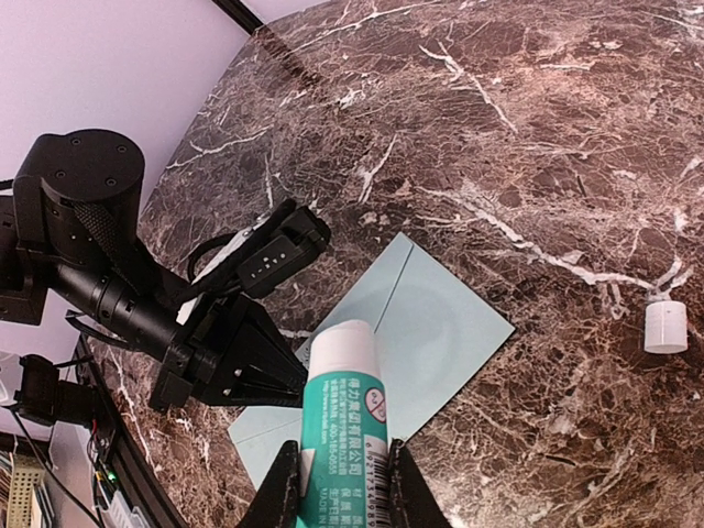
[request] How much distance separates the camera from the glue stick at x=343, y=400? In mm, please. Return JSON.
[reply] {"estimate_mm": 90}
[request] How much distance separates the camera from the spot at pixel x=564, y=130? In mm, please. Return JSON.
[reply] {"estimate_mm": 221}
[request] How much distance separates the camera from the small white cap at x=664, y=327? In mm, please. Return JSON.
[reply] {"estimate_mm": 132}
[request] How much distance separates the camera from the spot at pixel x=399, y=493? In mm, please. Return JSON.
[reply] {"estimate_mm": 67}
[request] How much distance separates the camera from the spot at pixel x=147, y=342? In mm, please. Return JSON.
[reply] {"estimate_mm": 206}
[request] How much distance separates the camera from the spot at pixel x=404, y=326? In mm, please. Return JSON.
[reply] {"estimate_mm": 242}
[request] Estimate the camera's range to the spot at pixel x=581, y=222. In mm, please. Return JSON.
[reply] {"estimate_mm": 197}
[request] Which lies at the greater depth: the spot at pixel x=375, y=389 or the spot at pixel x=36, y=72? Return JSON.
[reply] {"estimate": "spot at pixel x=36, y=72"}
